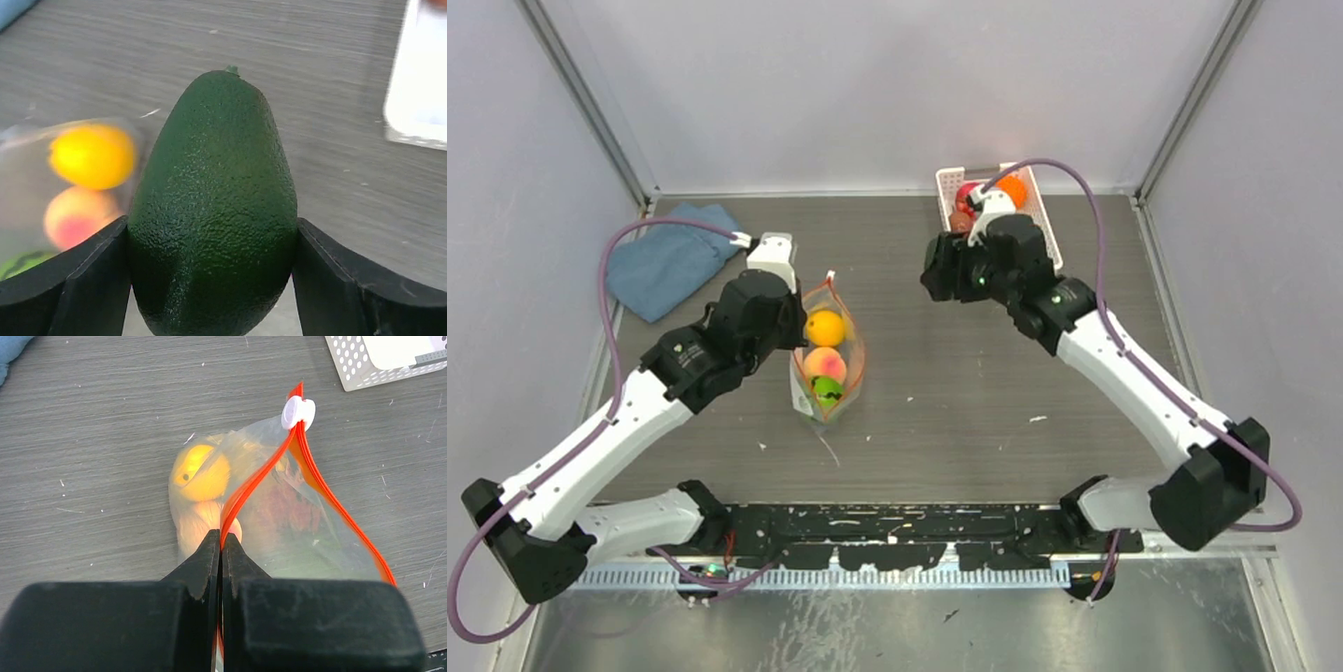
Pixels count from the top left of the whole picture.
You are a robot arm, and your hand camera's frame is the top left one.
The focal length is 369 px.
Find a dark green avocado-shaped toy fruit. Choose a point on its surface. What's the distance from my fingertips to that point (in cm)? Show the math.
Where the fingertips would meet: at (212, 225), depth ≈ 14.9 cm
Dark green avocado-shaped toy fruit: at (213, 186), depth ≈ 11.2 cm
Ahead = object depth − fingertip depth = 11.2 − 14.9 = -3.7 cm
Right of the fingertips ≈ 0.1 cm
Down from the fingertips ≈ -1.6 cm
Distance = √(ahead² + right² + down²) = √((-3.7)² + 0.1² + (-1.6)²) = 4.0 cm
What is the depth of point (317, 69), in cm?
39.0
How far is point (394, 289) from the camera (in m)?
0.07
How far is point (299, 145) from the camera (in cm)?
38.3
